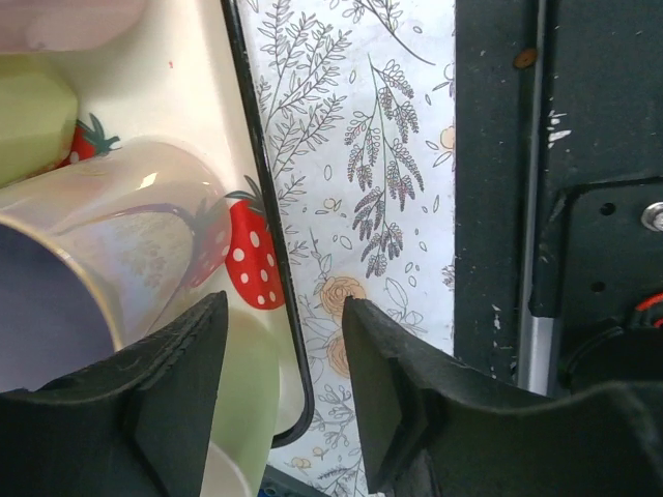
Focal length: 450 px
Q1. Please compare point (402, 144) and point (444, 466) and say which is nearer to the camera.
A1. point (444, 466)

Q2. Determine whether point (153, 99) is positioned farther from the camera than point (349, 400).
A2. no

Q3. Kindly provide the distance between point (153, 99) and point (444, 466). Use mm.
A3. 223

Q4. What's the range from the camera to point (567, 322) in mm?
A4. 242

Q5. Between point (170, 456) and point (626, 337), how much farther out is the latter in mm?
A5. 148

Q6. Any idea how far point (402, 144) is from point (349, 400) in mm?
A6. 165

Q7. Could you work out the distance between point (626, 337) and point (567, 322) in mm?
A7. 26

